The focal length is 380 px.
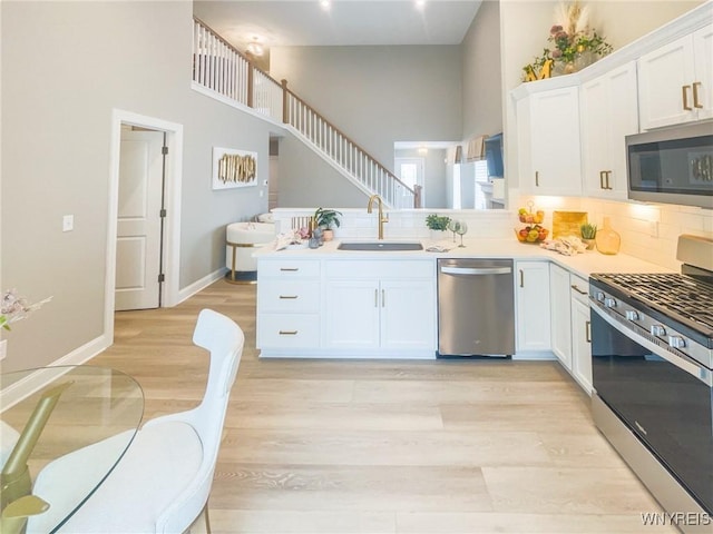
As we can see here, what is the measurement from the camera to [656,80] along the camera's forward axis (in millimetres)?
2154

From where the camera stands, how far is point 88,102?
3119 millimetres

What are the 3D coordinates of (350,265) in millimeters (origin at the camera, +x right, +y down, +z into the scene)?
(-51, -14, 3143)

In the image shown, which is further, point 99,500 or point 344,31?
point 344,31

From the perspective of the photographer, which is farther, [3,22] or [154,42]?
[154,42]

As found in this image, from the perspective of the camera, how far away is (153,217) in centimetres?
461

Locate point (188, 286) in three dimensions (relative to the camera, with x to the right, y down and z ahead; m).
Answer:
(-2.28, 0.27, 5.15)

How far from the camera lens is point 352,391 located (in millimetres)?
2742

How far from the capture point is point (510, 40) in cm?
385

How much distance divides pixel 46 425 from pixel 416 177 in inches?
418

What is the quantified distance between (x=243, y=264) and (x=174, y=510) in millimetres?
5011

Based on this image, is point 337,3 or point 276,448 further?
point 337,3

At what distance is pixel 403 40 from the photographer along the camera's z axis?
8164 mm

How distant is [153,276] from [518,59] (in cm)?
480

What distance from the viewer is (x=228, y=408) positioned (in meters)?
2.52

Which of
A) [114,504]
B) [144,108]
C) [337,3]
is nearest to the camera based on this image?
[114,504]

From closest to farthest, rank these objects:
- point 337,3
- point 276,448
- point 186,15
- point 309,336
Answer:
point 276,448
point 309,336
point 186,15
point 337,3

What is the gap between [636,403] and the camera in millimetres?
1791

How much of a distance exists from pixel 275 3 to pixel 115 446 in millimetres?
7491

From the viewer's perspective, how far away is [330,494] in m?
1.77

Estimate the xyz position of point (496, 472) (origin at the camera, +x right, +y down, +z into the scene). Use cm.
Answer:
(70, 103, 190)

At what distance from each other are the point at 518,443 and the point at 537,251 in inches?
65.3

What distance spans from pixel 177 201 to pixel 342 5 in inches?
184
